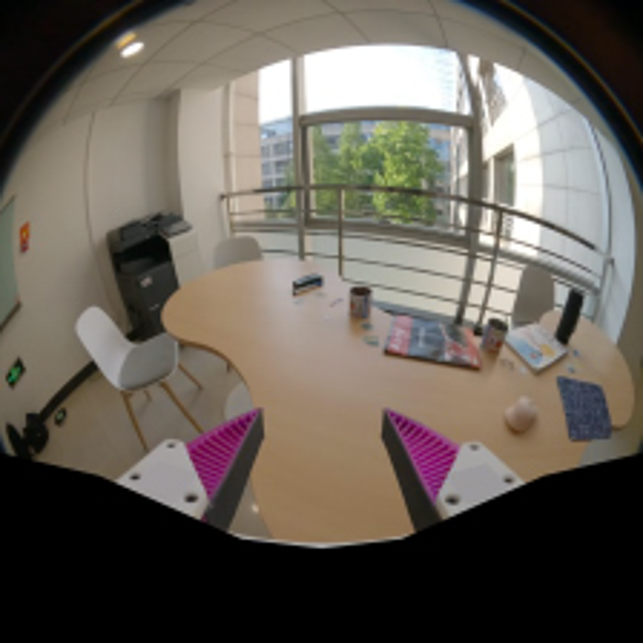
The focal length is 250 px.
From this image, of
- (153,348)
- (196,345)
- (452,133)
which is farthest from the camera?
(452,133)

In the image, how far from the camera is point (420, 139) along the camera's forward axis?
56.93 inches

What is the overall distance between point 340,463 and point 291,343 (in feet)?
1.270

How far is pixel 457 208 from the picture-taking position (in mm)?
1575

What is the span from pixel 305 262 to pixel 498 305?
1.619 metres

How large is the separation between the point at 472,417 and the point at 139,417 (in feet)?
6.244

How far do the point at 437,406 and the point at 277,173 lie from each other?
249.1cm

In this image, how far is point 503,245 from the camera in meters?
1.513

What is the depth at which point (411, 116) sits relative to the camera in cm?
133.9

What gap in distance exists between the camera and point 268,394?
0.542 meters

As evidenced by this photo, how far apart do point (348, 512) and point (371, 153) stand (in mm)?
2186

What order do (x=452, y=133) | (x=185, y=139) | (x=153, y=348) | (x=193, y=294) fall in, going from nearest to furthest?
(x=193, y=294) → (x=153, y=348) → (x=452, y=133) → (x=185, y=139)

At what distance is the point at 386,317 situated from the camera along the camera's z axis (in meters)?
0.812

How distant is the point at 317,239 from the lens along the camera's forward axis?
7.475 feet

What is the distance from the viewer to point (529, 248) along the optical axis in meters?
1.403

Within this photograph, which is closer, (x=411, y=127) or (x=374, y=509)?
(x=374, y=509)

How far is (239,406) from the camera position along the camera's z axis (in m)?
1.493

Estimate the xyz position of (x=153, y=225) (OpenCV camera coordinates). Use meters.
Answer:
(-1.350, -0.764, 1.566)

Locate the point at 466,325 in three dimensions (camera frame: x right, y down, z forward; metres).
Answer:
(1.264, 0.045, 1.942)

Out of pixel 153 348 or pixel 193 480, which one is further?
pixel 153 348

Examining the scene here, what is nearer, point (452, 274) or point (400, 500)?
point (400, 500)

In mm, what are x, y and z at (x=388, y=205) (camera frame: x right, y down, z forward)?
(538, -926, 1820)

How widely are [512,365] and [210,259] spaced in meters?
2.688
